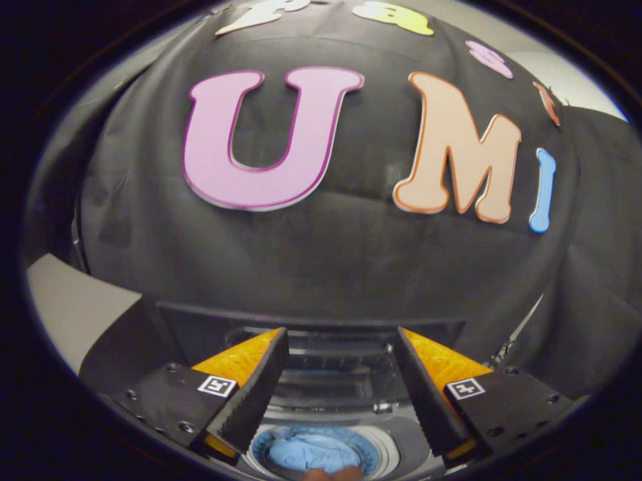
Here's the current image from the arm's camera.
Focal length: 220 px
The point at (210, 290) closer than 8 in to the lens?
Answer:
No.
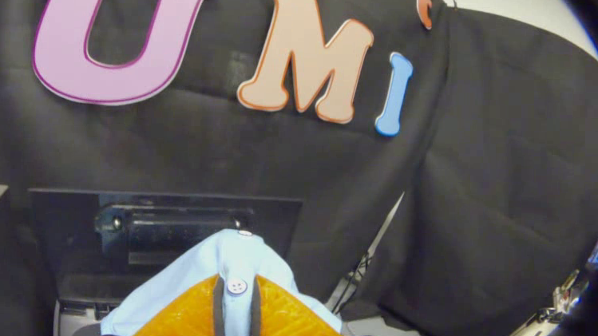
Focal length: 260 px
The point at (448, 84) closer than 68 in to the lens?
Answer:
Yes.
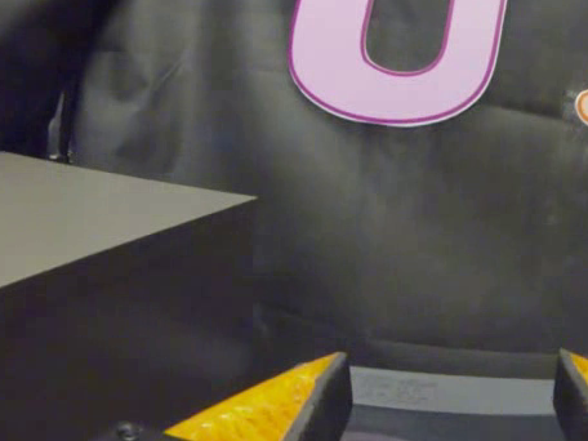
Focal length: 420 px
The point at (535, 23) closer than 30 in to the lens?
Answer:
Yes.
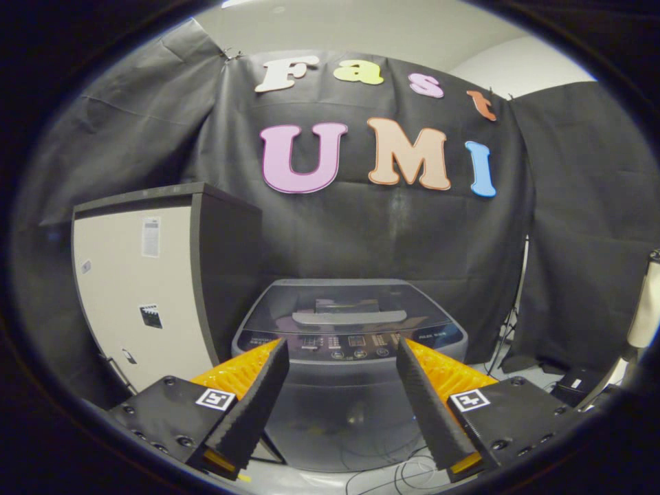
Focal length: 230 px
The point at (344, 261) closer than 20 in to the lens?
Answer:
No.
